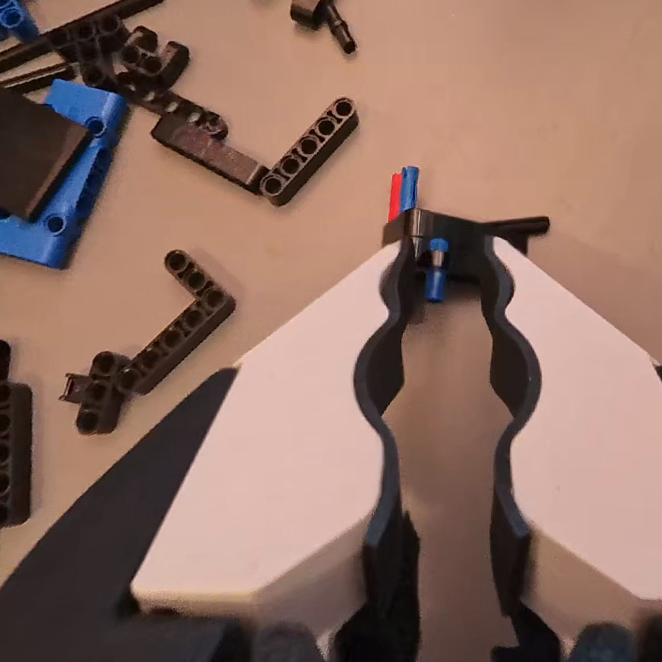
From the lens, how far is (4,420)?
0.192 metres

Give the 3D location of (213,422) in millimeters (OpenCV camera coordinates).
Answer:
(-15, 13, 90)

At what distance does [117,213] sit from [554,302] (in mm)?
147

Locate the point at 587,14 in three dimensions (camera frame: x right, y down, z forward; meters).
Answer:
(0.084, -0.104, 0.185)

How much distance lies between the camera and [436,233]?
0.537 feet

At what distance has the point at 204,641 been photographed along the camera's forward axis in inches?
2.51

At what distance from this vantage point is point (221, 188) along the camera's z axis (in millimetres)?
199

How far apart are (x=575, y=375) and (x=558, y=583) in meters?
0.033

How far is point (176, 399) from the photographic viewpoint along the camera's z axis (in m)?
0.189

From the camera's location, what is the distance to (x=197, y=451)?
0.281ft

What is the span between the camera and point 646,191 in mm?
172

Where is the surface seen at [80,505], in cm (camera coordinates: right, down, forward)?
(-2.9, 2.1, 8.1)

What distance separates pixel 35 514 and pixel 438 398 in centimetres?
11.6

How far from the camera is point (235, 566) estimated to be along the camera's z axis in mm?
70

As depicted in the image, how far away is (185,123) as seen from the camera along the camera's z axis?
196mm
